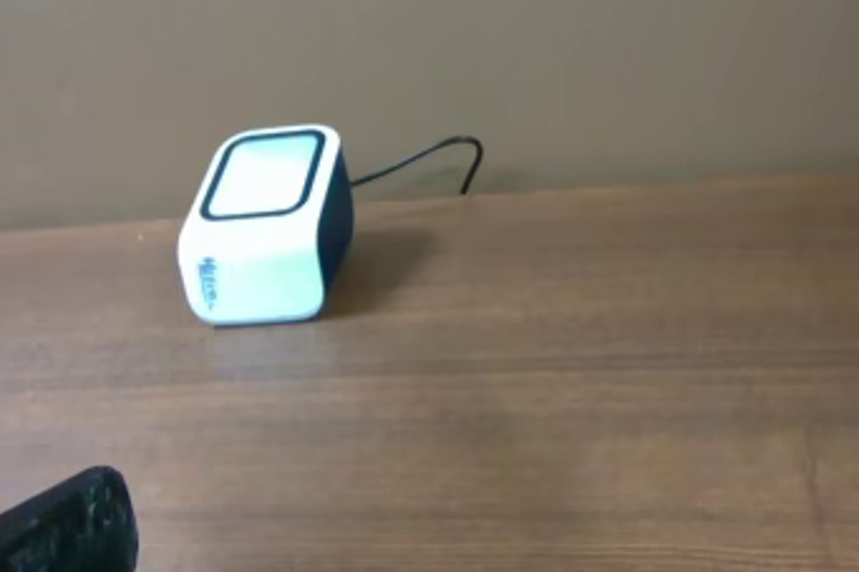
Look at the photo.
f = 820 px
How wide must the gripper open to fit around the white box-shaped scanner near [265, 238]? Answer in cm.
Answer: 10.1 cm
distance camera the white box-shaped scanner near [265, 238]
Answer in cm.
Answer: 48.8 cm
